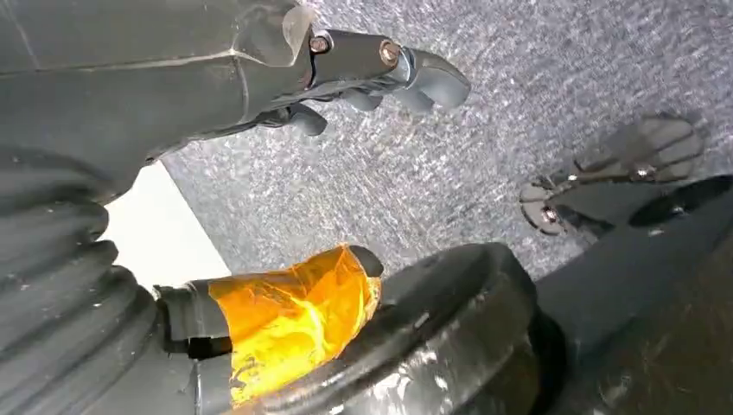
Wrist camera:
Input: Is the spot at (712, 23) located more distant from the camera compared to the spot at (551, 237)? Answer yes or no.
Output: No
Input: Guess how far the spot at (634, 156) is from the lens. (Unit: cm)
Output: 45.2
Input: Where along the depth axis is the spot at (364, 240), counting from the camera, in cm?
Output: 75.8
Input: The spot at (557, 175) is how far from the camera, in cm?
Output: 51.4
